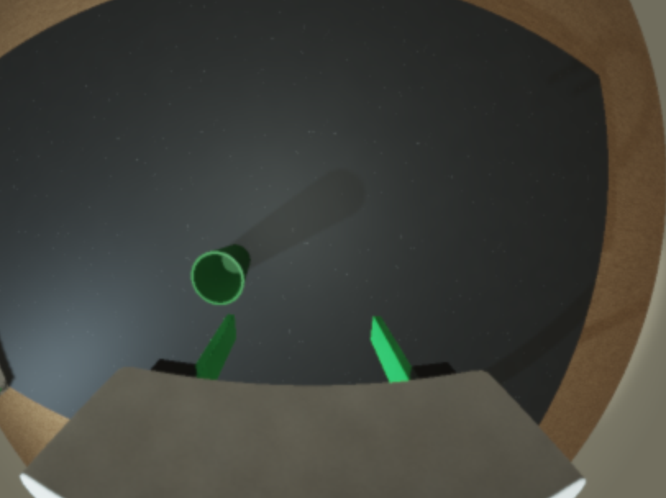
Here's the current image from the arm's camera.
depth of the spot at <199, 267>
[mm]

326 millimetres

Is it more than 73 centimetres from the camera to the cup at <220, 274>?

no

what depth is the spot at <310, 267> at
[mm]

432 millimetres

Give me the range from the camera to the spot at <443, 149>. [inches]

16.5 inches

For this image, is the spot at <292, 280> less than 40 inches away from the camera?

yes

